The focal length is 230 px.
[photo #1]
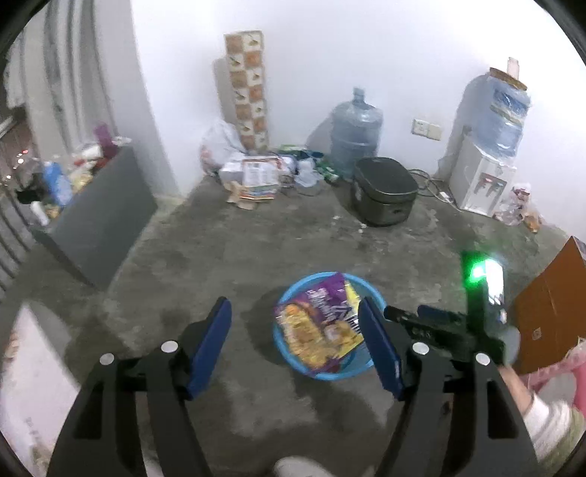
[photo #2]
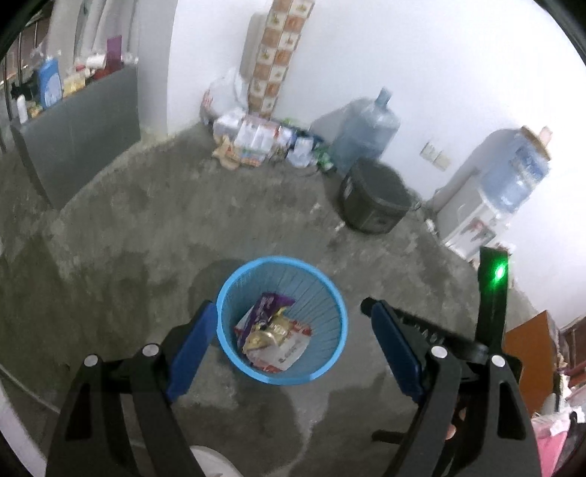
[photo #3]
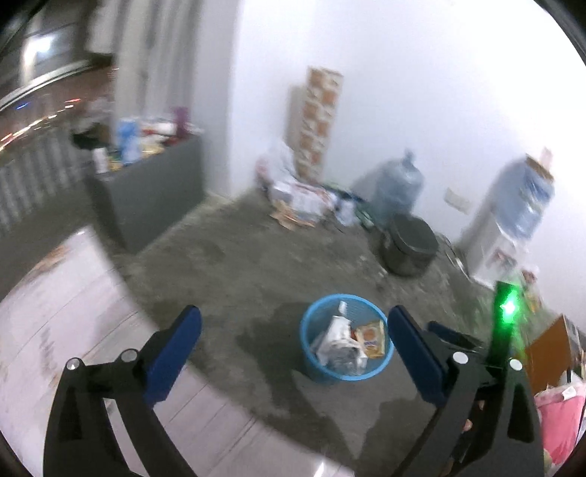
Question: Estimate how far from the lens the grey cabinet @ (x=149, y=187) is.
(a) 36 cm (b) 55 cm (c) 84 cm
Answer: c

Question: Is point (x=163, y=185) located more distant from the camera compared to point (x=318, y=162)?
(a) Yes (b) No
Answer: b

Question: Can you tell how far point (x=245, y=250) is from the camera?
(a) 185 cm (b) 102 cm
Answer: b

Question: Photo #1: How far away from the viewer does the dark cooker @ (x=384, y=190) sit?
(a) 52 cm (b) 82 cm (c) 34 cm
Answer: b

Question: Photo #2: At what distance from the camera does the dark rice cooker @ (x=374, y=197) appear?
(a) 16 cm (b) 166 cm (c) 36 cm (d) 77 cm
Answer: d

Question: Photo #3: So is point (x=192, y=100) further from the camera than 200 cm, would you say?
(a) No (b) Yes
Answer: a

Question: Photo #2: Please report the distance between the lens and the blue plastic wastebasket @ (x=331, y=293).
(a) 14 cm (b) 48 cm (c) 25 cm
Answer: b

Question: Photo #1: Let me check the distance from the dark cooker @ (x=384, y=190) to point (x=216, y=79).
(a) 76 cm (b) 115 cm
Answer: b

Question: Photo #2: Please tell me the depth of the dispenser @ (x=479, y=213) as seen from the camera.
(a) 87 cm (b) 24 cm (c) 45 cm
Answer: a

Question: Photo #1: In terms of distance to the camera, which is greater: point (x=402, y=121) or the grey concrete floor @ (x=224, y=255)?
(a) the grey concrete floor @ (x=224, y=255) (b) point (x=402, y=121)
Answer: b

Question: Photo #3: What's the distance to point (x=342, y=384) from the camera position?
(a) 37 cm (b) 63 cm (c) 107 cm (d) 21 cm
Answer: b

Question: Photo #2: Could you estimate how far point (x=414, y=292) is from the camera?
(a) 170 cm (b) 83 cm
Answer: b

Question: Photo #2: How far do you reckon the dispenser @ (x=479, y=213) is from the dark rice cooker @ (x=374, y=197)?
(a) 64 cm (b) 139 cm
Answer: a

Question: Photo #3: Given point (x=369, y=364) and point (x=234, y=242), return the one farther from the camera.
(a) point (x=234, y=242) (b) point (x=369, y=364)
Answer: a

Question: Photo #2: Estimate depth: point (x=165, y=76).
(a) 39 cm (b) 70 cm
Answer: b

